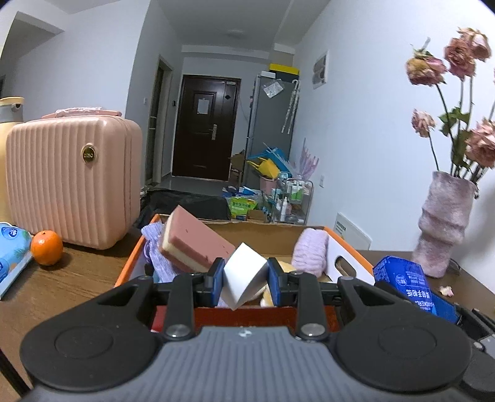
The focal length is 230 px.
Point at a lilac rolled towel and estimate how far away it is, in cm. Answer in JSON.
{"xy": [311, 252], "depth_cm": 37.5}
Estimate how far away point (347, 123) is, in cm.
140.6
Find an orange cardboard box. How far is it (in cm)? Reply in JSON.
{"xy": [349, 250], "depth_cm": 36.6}
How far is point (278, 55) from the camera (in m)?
3.13
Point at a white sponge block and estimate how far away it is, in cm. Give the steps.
Pixel: (243, 275)
Edge pixels: (224, 266), (259, 292)
Apparent size = √((259 − 224)² + (292 − 266)²) = 44 px
Real size ≈ 2.7 cm
Depth = focal length × real size / apparent size = 230 × 2.7 / 44 = 14.1 cm
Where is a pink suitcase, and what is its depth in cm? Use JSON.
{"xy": [71, 182], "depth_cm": 30.6}
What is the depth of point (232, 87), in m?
4.27
